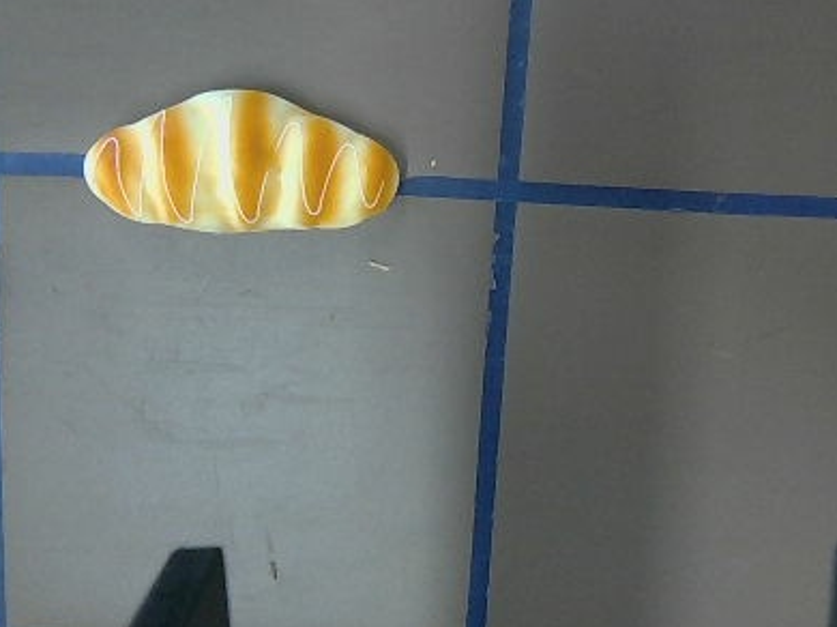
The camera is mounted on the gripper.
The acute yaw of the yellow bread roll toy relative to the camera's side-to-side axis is 0°.
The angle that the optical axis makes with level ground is 79°.
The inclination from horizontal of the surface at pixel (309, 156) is 18°.
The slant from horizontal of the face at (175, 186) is 6°.
